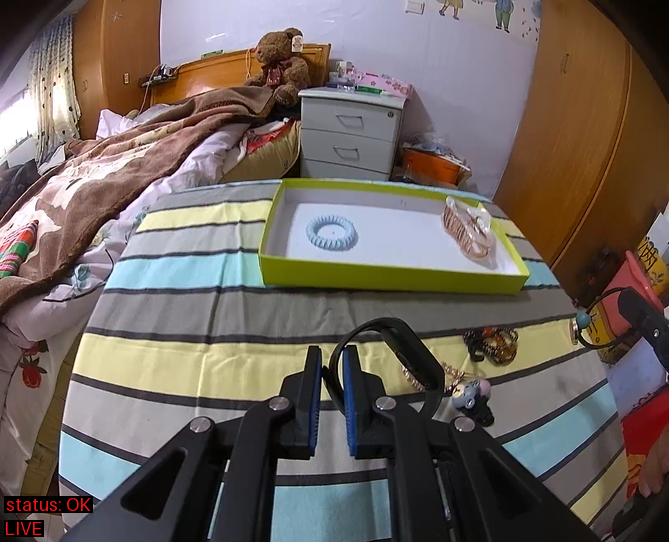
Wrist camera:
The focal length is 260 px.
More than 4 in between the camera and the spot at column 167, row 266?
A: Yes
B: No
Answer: A
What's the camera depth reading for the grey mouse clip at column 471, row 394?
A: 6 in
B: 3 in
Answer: A
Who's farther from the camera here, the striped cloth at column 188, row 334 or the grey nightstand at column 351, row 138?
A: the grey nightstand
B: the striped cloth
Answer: A
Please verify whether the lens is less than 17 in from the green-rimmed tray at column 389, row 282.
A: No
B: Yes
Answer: B
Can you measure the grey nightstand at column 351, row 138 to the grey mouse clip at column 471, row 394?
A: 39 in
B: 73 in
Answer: A
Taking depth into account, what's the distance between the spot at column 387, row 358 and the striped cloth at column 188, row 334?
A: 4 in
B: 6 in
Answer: B
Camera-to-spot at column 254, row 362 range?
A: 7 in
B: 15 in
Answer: A
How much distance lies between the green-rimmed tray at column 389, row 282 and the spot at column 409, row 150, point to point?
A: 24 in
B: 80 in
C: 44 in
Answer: C
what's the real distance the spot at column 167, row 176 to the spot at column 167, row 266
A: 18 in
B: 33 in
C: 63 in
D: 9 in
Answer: A
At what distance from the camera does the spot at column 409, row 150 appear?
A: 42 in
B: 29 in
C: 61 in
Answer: A
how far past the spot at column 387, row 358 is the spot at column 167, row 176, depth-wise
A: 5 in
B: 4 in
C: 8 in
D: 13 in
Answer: D
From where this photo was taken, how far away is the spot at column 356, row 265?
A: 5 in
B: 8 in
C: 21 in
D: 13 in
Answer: B
